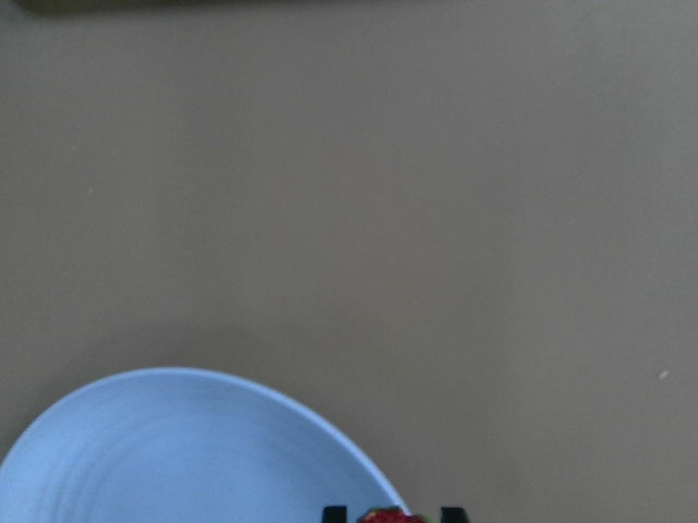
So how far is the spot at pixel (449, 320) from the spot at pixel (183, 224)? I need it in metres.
It's about 0.131 m.
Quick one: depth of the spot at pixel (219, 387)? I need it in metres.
Looks like 0.224 m.
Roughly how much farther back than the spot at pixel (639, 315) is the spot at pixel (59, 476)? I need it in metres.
The spot at pixel (59, 476) sits 0.032 m further back.
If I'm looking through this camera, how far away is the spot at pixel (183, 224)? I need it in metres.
It's 0.240 m away.
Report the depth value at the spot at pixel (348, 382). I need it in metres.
Depth: 0.228 m.
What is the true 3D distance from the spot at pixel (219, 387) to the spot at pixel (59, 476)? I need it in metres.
The distance is about 0.091 m.
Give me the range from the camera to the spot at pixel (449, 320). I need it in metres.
About 0.218 m.
